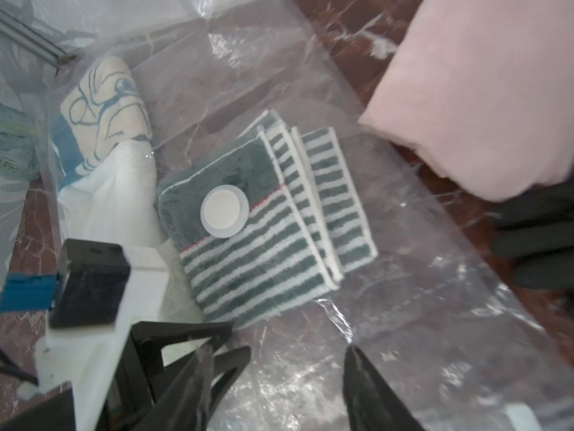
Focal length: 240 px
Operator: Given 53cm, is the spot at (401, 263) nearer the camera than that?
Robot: Yes.
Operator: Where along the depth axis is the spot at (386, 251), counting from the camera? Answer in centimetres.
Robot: 23.8cm.
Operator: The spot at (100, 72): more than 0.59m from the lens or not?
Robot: No.
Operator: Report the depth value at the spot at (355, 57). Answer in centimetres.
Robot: 27.9cm.
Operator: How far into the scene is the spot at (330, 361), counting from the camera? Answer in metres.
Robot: 0.239m.
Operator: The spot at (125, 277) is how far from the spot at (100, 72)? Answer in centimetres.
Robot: 43.2cm.
